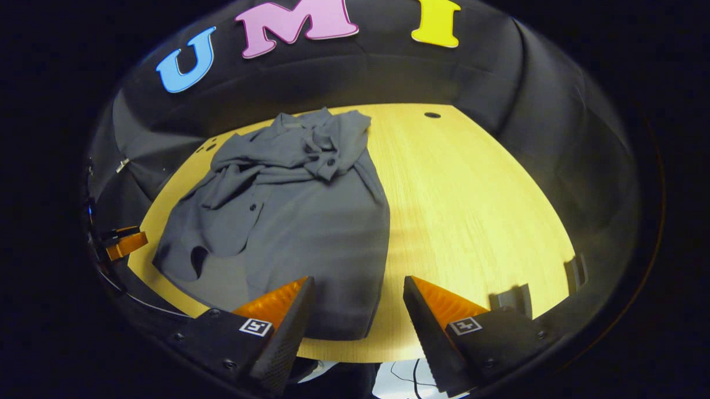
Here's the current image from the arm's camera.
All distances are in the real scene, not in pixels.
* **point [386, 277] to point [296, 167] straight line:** 23.8 centimetres
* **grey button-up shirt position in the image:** [288, 207]
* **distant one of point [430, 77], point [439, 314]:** point [430, 77]
